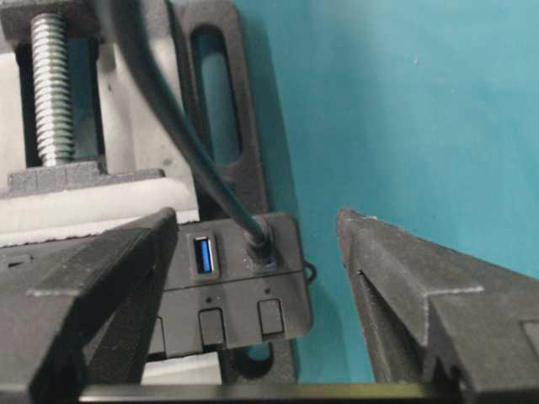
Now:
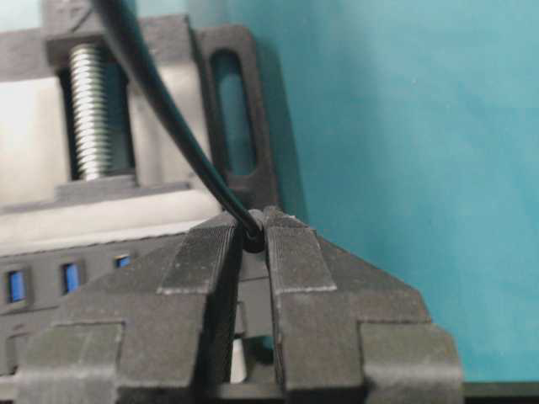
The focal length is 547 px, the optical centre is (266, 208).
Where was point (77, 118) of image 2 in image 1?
[37, 97]
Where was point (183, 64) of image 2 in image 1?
[158, 39]
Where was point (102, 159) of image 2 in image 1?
[63, 143]
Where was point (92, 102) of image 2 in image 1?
[52, 78]
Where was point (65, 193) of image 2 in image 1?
[19, 181]
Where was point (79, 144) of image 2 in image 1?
[38, 126]
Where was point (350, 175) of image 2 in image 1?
[346, 166]
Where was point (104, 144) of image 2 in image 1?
[65, 126]
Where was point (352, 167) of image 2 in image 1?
[348, 156]
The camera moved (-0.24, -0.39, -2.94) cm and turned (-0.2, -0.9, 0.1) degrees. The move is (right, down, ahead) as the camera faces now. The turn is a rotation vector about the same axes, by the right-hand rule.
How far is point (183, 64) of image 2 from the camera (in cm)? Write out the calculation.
In image 1: (158, 39)
Lens distortion: small
Without the rotation = (158, 39) rotated by (0.2, 0.9, -0.1) degrees = (166, 38)
Parallax in y = 38 - 64 = -26 px
Pixels from centre = 38 - 208 = -170 px
Depth = (focal length · move down - pixels from centre · move ahead) / parallax = (547 · (-0.39) - (-170) · (-2.94)) / (-26) = (-213.33 - 499.8) / (-26) = -713.13 / (-26) = 27.4 cm
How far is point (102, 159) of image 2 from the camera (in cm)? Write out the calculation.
In image 1: (63, 143)
Lens distortion: small
Without the rotation = (63, 143) rotated by (0.2, 0.9, -0.1) degrees = (73, 142)
Parallax in x = 73 - 102 = -29 px
Pixels from centre = 73 - 266 = -193 px
Depth = (focal length · move right - pixels from centre · move ahead) / parallax = (547 · (-0.24) - (-193) · (-2.94)) / (-29) = (-131.28 - 567.42) / (-29) = -698.7 / (-29) = 24.1 cm
